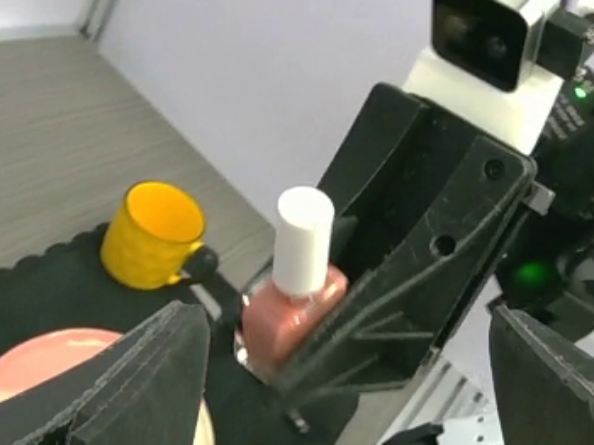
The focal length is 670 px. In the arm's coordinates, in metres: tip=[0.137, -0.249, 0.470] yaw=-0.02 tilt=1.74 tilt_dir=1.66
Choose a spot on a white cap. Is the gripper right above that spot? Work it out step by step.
White cap: pixel (306, 211)
Where the gripper would land: below the image
Offset right in the image ≈ -0.009 m
Offset up in the image ≈ 0.045 m
Image right, in the arm's axes = (cos(yaw), sin(yaw)) = (cos(-0.02), sin(-0.02)) = (1.000, -0.020)
Image up, in the arm's axes = (-sin(yaw), cos(yaw)) = (0.020, 1.000)
Move = offset right · image right + offset up · image up = -0.009 · (1.000, -0.020) + 0.045 · (0.020, 1.000) = (-0.008, 0.045) m
Goal = tip + move = (0.137, -0.249) + (-0.008, 0.045) = (0.129, -0.204) m
Distance to move = √((-0.008)² + 0.045²) = 0.046 m
Lined up (within 0.02 m)? 0.046 ≥ 0.02, so no
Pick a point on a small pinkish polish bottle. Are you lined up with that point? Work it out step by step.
Small pinkish polish bottle: pixel (302, 291)
Where the gripper would land: below the image
Offset right in the image ≈ 0.003 m
Offset up in the image ≈ 0.040 m
Image right, in the arm's axes = (cos(yaw), sin(yaw)) = (cos(-0.02), sin(-0.02)) = (1.000, -0.020)
Image up, in the arm's axes = (-sin(yaw), cos(yaw)) = (0.020, 1.000)
Move = offset right · image right + offset up · image up = 0.003 · (1.000, -0.020) + 0.040 · (0.020, 1.000) = (0.004, 0.040) m
Goal = tip + move = (0.137, -0.249) + (0.004, 0.040) = (0.141, -0.209) m
Distance to move = √(0.004² + 0.040²) = 0.040 m
Lined up (within 0.02 m)? 0.040 ≥ 0.02, so no
